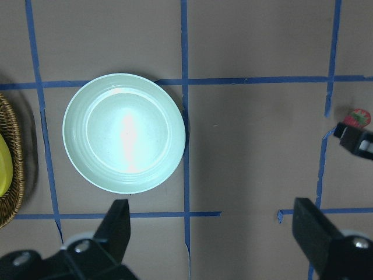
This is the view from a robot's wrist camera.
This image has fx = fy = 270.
How far off is the plate at (x=124, y=131) from whoever took this picture? In centimetres, please. -> 46 centimeters
Please work out how wide the plate at (x=124, y=131) is. In centimetres, please. -> 20 centimeters
